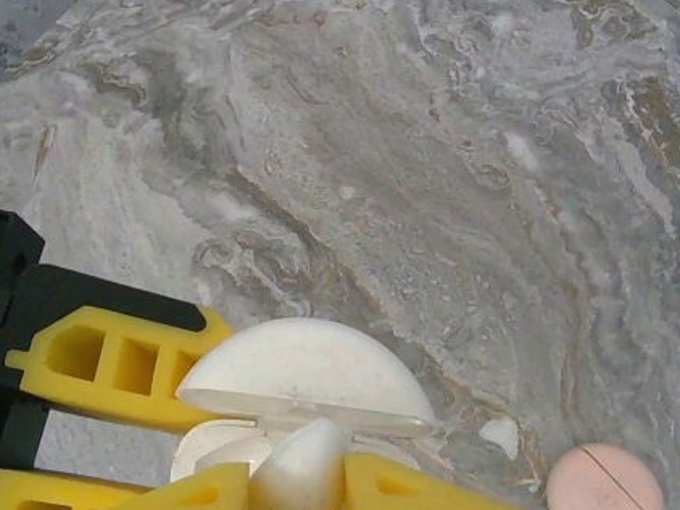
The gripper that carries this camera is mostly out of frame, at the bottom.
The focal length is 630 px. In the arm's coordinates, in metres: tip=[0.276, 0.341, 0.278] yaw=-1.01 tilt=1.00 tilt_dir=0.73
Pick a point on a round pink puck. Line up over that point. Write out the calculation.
Round pink puck: pixel (606, 497)
Going straight down, the gripper lands at: (297, 489)
Error right in the image ≈ 0.084 m
Error up in the image ≈ 0.028 m
Image right, in the arm's axes = (cos(yaw), sin(yaw)) = (cos(-1.01), sin(-1.01)) = (0.532, -0.847)
Image up, in the arm's axes = (-sin(yaw), cos(yaw)) = (0.847, 0.532)
Move = error right * image right + error up * image up = 0.084 * (0.532, -0.847) + 0.028 * (0.847, 0.532) = (0.068, -0.056) m
New position = tip + move = (0.276, 0.341) + (0.068, -0.056) = (0.344, 0.285) m
Length of the move = sqrt(0.068^2 + (-0.056)^2) = 0.088 m
Lined up already (within 0.02 m)? 0.088 >= 0.02, so no
